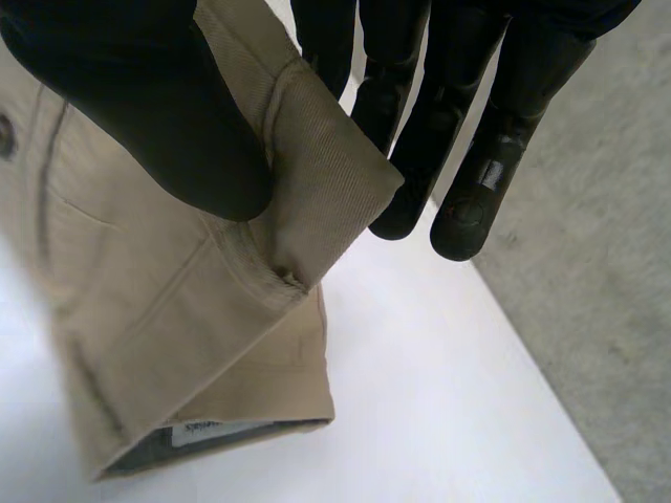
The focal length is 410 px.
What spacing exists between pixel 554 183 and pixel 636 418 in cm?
34.2

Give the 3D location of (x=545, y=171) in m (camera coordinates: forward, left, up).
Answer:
(0.596, -0.310, 0.111)

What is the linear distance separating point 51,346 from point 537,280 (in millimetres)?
610

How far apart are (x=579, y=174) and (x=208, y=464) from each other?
0.576 metres

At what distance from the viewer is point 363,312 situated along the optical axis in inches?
17.01

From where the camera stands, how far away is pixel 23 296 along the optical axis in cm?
24.6

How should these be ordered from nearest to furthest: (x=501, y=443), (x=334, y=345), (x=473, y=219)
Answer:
(x=473, y=219), (x=334, y=345), (x=501, y=443)

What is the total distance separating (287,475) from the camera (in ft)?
0.931

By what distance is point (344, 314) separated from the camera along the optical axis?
411 mm

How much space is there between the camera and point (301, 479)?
28.9cm

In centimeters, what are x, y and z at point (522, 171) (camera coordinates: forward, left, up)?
(61.7, -28.6, 11.5)

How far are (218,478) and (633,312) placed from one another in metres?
0.562

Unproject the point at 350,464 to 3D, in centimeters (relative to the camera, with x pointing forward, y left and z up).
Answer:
(32.1, -1.5, -17.0)

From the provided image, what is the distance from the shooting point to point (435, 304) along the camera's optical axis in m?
0.534

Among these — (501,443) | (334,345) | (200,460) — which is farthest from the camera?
(501,443)

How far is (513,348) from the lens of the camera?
2.021 ft

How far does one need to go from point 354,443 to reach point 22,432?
0.742 feet

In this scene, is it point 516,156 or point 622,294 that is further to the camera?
point 622,294

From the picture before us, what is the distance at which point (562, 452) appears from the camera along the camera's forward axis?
55.0 centimetres

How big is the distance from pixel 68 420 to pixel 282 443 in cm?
13.7

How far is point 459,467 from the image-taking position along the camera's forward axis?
40.2 centimetres

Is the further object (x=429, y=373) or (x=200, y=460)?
(x=429, y=373)

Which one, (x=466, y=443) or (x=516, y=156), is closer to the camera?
(x=516, y=156)
